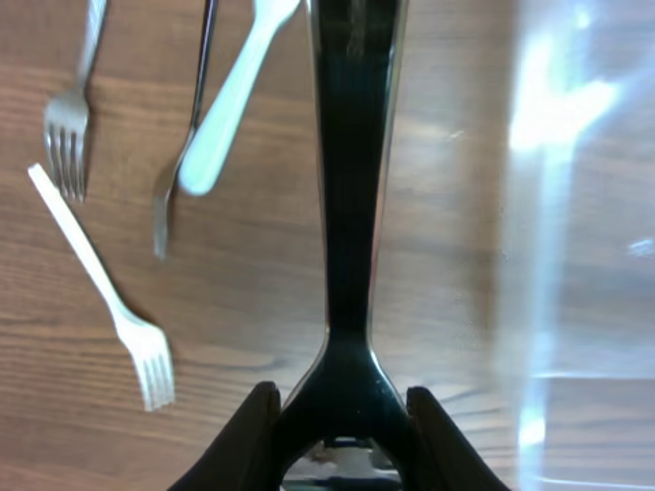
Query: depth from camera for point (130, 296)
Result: 292 mm
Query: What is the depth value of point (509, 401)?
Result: 281 mm
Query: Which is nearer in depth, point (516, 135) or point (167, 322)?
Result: point (516, 135)
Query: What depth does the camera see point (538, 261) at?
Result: 256 mm
